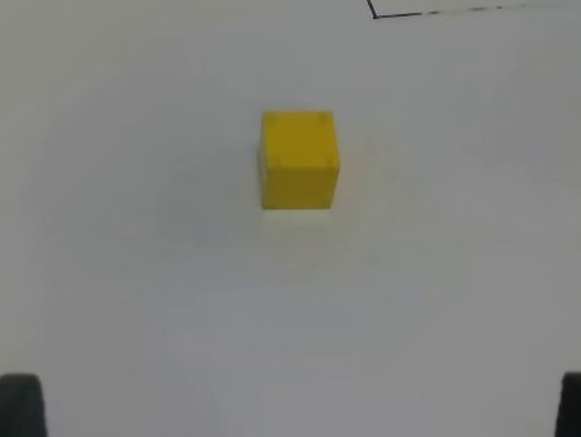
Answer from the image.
The depth of the spot at pixel (471, 182) is forty-seven centimetres.
In this image, the depth of the yellow cube at (301, 161) is roughly forty-one centimetres.
From the lens, the spot at pixel (249, 322) is about forty centimetres away.
A straight line from the spot at pixel (202, 111) to the yellow cube at (301, 161) would be ten centimetres long.
The extra depth of the spot at pixel (202, 111) over the spot at pixel (168, 390) is eleven centimetres.
From where the picture was taken, the spot at pixel (117, 108) is about forty-eight centimetres away.
The camera's distance to the spot at pixel (476, 247) comes out to forty-four centimetres.
The spot at pixel (357, 290) lies at roughly forty-one centimetres from the camera.
